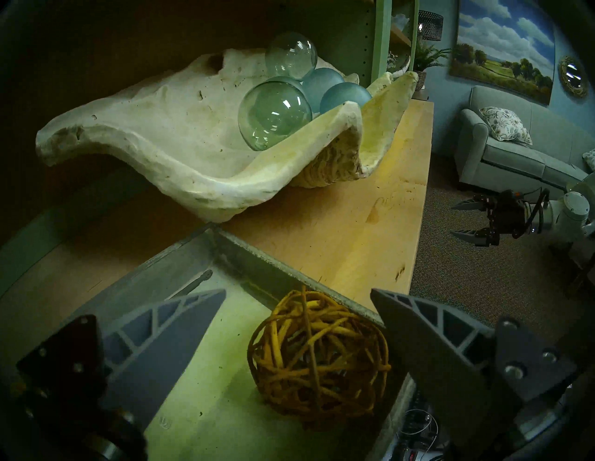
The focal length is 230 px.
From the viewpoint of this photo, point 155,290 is 177 millimetres away.
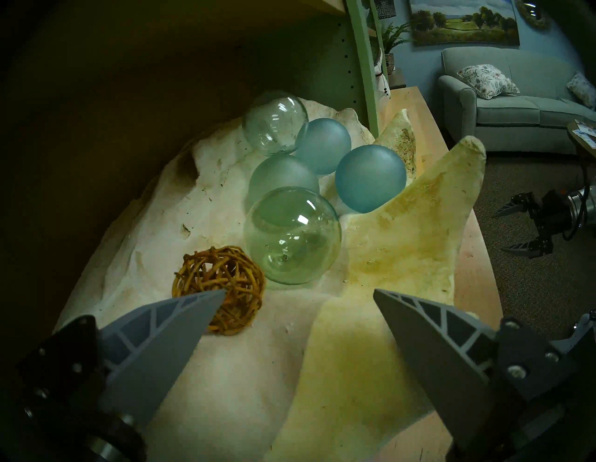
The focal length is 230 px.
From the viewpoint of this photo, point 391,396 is 100 millimetres away.
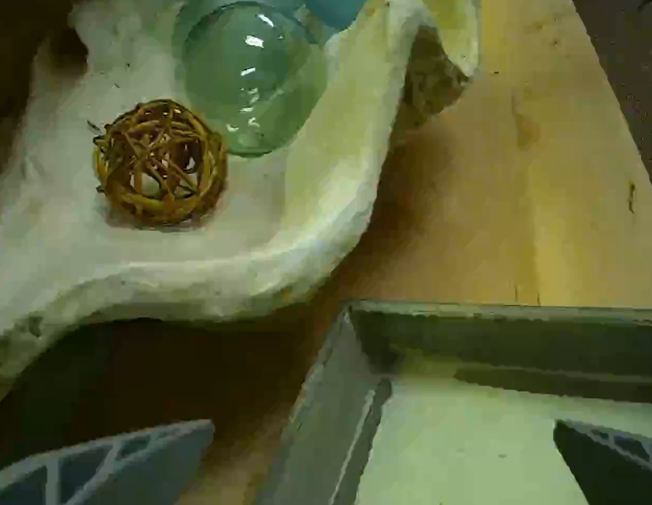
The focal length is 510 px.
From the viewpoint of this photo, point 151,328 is 435 millimetres away.
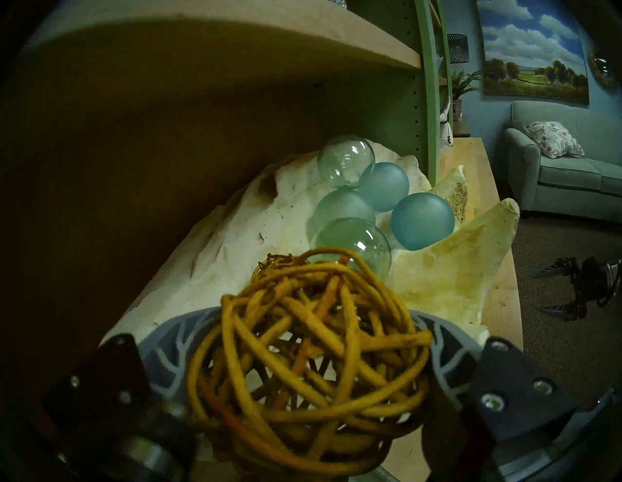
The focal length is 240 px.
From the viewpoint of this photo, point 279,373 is 64 millimetres away.
